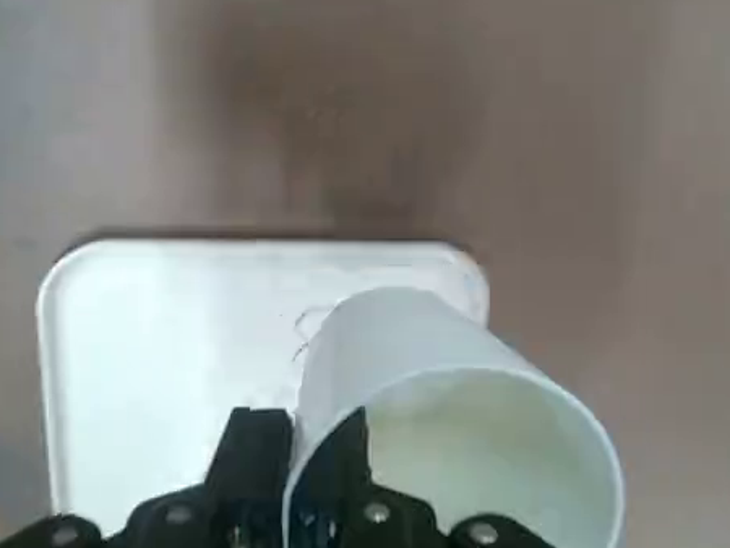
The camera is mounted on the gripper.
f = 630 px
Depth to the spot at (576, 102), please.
315 millimetres.
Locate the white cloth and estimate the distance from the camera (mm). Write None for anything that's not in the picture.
None
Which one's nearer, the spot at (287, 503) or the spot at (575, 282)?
The spot at (287, 503).
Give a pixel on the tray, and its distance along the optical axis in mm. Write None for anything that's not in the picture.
(164, 336), 309 millimetres
